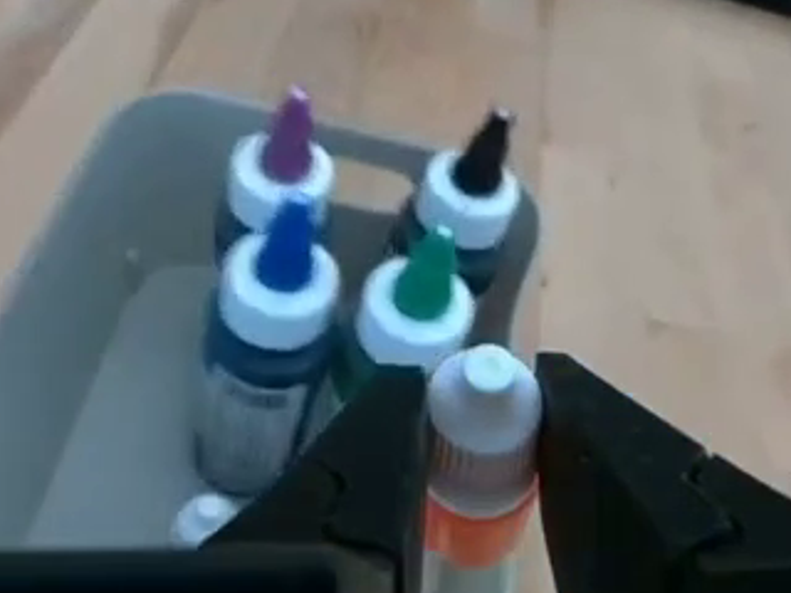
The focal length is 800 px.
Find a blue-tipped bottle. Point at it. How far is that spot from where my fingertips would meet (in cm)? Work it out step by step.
Where the fingertips would meet: pixel (478, 385), depth ≈ 10.9 cm
Blue-tipped bottle: pixel (273, 315), depth ≈ 19.7 cm
Forward = object depth - fingertip depth = 19.7 - 10.9 = 8.8 cm
Right of the fingertips ≈ -4.2 cm
Down from the fingertips ≈ -0.2 cm
Distance = sqrt(forward^2 + right^2 + down^2) = sqrt(8.8^2 + (-4.2)^2 + (-0.2)^2) = 9.8 cm
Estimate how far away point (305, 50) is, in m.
0.414
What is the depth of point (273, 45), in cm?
41.1
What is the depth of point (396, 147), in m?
0.261
